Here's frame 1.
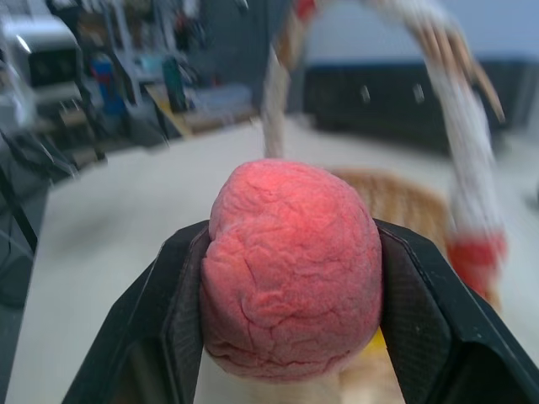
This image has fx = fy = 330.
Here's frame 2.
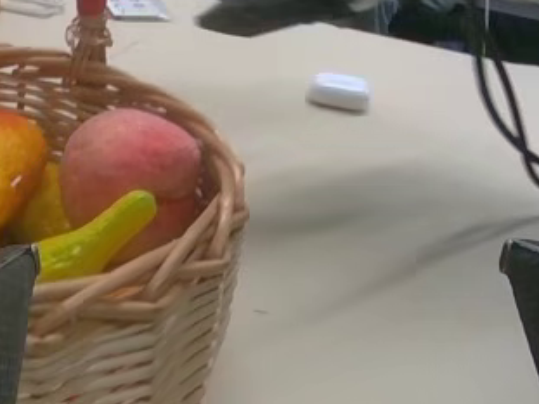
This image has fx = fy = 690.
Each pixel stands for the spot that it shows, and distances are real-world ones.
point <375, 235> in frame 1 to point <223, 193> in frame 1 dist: 4 cm
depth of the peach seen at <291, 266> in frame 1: 7 cm
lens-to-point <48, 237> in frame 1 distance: 41 cm
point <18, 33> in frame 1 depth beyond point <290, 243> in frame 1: 16 cm
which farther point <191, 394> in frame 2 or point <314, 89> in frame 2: point <314, 89> in frame 2
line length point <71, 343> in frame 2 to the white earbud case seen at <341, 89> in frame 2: 46 cm
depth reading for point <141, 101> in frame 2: 32 cm
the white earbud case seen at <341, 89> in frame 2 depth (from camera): 60 cm
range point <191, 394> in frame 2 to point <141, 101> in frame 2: 14 cm
